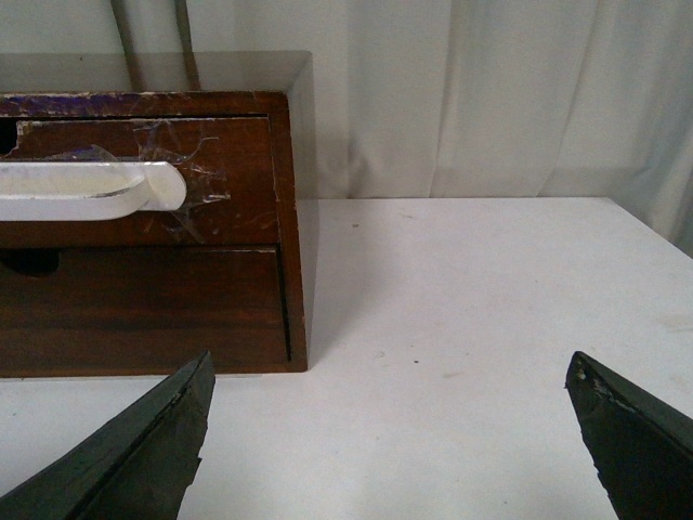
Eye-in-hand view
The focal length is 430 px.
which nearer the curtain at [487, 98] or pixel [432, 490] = pixel [432, 490]
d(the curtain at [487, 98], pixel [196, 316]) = 46.1cm
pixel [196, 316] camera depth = 30.7cm
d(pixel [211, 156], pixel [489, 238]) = 39.8cm
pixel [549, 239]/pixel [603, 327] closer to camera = pixel [603, 327]
